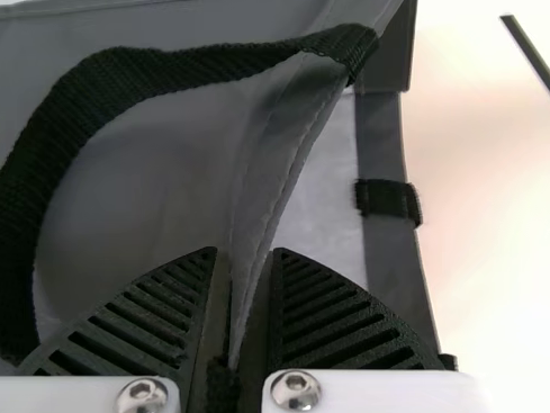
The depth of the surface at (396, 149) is 16.2 in.
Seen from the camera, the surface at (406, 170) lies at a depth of 16.2 in.
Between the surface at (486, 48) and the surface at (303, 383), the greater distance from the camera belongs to the surface at (486, 48).
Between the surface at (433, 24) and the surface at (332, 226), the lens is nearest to the surface at (332, 226).
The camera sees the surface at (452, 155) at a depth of 16.6 in.
